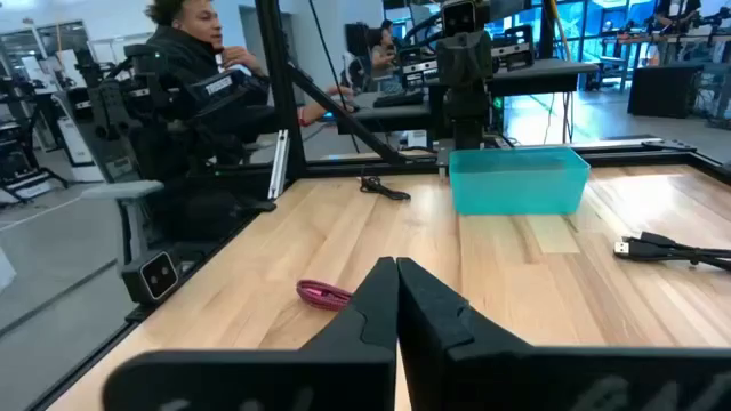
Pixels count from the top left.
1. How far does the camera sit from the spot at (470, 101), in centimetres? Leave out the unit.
66.0
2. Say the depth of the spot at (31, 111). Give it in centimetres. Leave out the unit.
383.9
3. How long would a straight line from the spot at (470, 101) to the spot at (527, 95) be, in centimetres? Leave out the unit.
48.2
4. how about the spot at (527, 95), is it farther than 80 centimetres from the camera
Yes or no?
yes
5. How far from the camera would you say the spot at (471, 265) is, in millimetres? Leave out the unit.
424
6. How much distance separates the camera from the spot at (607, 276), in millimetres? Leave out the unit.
377
